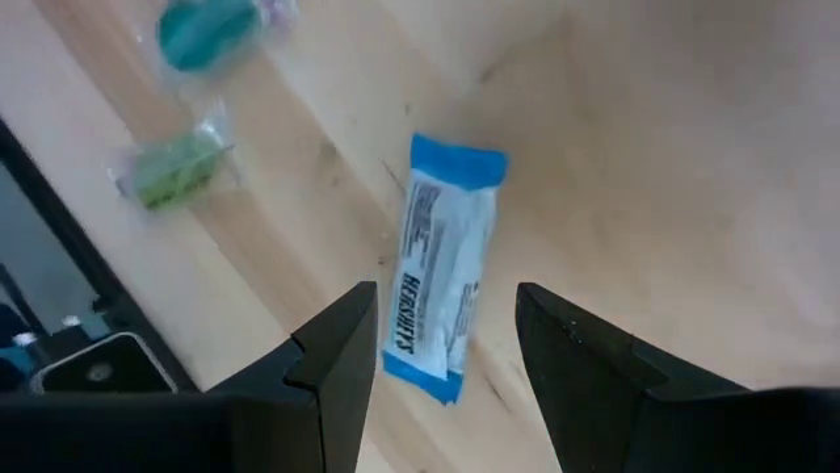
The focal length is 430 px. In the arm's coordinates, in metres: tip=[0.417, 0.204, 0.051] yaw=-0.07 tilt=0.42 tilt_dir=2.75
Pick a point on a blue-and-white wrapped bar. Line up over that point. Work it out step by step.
Blue-and-white wrapped bar: pixel (440, 268)
Where the gripper would land: (498, 260)
Offset right in the image ≈ -0.016 m
Offset up in the image ≈ -0.001 m
Image right, in the arm's axes = (cos(yaw), sin(yaw)) = (cos(-0.07), sin(-0.07)) = (0.998, -0.070)
Image up, in the arm's axes = (-sin(yaw), cos(yaw)) = (0.070, 0.998)
Move = offset right × image right + offset up × image up = -0.016 × (0.998, -0.070) + (-0.001) × (0.070, 0.998) = (-0.016, 0.000) m
Goal = tip + move = (0.417, 0.204) + (-0.016, 0.000) = (0.401, 0.204) m
Distance to move = √((-0.016)² + 0.000²) = 0.016 m
Lined up to begin with (within 0.02 m)? 0.016 < 0.02, so yes
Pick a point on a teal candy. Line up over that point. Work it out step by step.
Teal candy: pixel (208, 30)
Where the gripper would land: (498, 260)
Offset right in the image ≈ -0.112 m
Offset up in the image ≈ 0.081 m
Image right, in the arm's axes = (cos(yaw), sin(yaw)) = (cos(-0.07), sin(-0.07)) = (0.998, -0.070)
Image up, in the arm's axes = (-sin(yaw), cos(yaw)) = (0.070, 0.998)
Move = offset right × image right + offset up × image up = -0.112 × (0.998, -0.070) + 0.081 × (0.070, 0.998) = (-0.106, 0.089) m
Goal = tip + move = (0.417, 0.204) + (-0.106, 0.089) = (0.311, 0.293) m
Distance to move = √((-0.106)² + 0.089²) = 0.138 m
Lined up to begin with (within 0.02 m)? 0.138 ≥ 0.02, so no
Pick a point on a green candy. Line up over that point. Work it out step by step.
Green candy: pixel (172, 172)
Where the gripper would land: (498, 260)
Offset right in the image ≈ -0.139 m
Offset up in the image ≈ 0.026 m
Image right, in the arm's axes = (cos(yaw), sin(yaw)) = (cos(-0.07), sin(-0.07)) = (0.998, -0.070)
Image up, in the arm's axes = (-sin(yaw), cos(yaw)) = (0.070, 0.998)
Move = offset right × image right + offset up × image up = -0.139 × (0.998, -0.070) + 0.026 × (0.070, 0.998) = (-0.137, 0.036) m
Goal = tip + move = (0.417, 0.204) + (-0.137, 0.036) = (0.280, 0.240) m
Distance to move = √((-0.137)² + 0.036²) = 0.142 m
Lined up to begin with (within 0.02 m)? 0.142 ≥ 0.02, so no
